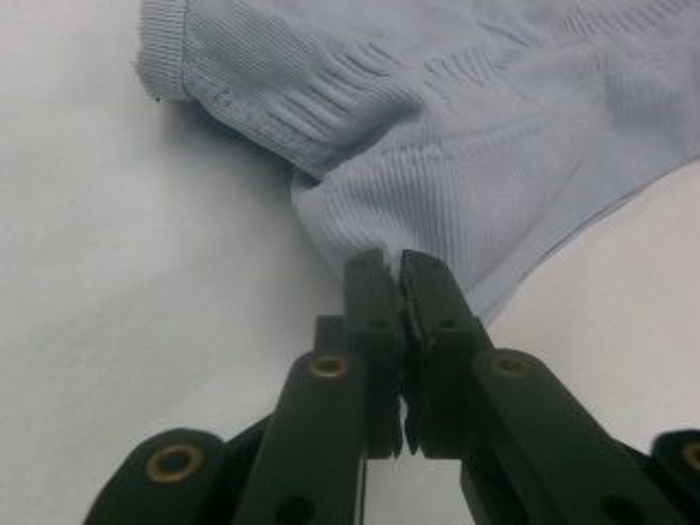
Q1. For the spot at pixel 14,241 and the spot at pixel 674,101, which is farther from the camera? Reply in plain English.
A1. the spot at pixel 674,101

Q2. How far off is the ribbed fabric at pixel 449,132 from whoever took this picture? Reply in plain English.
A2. It's about 13.4 cm away.

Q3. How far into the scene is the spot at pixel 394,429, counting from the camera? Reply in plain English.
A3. Estimated at 8.2 cm.

